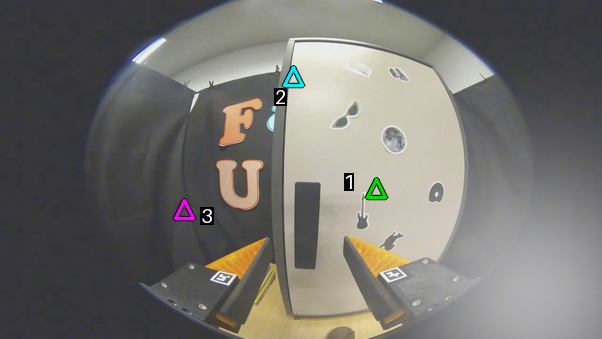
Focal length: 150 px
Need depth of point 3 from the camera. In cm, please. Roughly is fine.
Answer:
About 72 centimetres
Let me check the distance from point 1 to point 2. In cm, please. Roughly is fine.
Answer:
About 23 centimetres
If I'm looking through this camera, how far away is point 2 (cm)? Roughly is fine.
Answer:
About 19 centimetres
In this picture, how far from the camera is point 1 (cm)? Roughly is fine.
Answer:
About 19 centimetres
